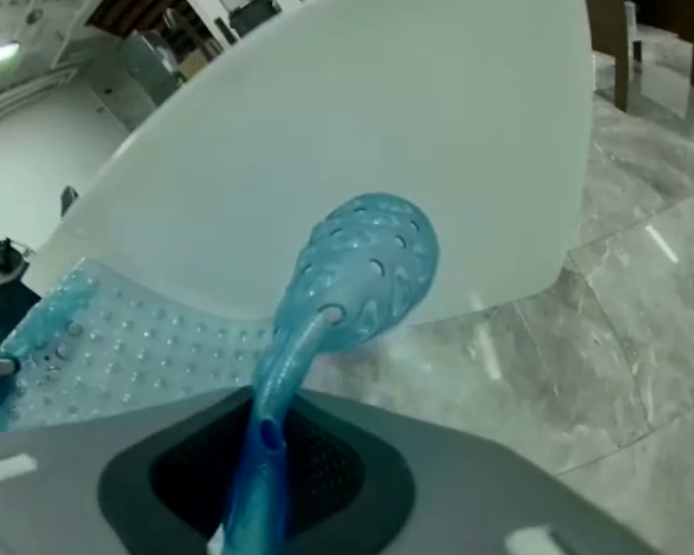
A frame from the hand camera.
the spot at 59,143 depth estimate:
8 ft
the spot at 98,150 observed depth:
10 ft
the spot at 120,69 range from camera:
10 ft
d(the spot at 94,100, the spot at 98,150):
5 ft
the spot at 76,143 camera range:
9 ft
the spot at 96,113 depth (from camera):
10 ft
